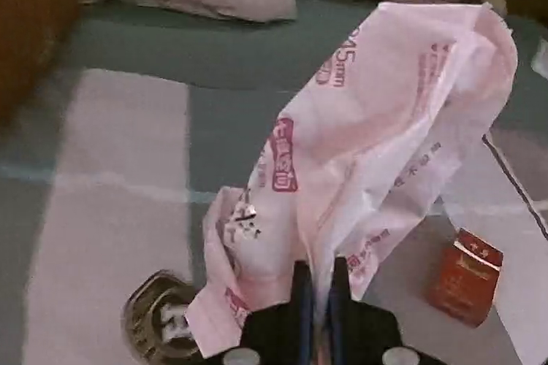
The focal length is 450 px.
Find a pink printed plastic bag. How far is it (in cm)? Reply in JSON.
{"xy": [380, 144], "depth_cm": 12.1}
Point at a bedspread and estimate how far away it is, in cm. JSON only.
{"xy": [101, 160], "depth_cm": 38.4}
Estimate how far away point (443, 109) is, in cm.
12.5
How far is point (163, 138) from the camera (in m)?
0.43
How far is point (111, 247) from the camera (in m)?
0.32
